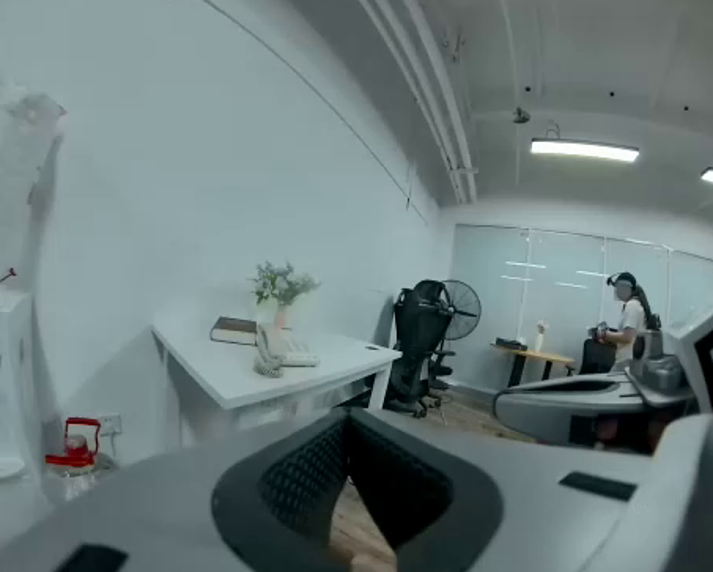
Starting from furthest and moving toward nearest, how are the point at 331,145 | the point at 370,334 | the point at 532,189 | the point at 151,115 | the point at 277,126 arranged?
the point at 532,189 > the point at 370,334 > the point at 331,145 > the point at 277,126 > the point at 151,115

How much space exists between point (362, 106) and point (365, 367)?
6.226 feet

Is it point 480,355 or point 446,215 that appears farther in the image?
point 446,215

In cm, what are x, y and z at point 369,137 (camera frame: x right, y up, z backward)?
(11.3, 119.8, -175.7)

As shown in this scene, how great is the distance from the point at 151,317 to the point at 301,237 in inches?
32.88

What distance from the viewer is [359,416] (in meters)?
0.098

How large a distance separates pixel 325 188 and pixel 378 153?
2.709 feet

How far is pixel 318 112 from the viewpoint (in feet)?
4.121

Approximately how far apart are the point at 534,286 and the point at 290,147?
11.078ft

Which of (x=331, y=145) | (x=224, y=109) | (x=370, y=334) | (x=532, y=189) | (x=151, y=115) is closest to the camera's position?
(x=151, y=115)

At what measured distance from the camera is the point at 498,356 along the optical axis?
2.979m

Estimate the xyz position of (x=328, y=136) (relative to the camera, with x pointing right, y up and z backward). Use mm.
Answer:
(-169, 949, -1362)

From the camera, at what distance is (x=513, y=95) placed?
2.150m

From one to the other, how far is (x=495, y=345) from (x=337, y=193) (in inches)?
91.68

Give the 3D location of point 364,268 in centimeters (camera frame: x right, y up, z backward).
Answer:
(6.3, 13.9, -190.7)

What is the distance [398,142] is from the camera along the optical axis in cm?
224.4

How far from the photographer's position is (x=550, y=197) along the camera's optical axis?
2.867 m

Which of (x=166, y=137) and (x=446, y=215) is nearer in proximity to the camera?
(x=166, y=137)

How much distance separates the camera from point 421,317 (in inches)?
63.19

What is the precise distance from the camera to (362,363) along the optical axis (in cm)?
82.3

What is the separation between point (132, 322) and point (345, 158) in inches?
59.94

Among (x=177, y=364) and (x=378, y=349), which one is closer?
(x=177, y=364)

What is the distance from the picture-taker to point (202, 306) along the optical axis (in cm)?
85.5
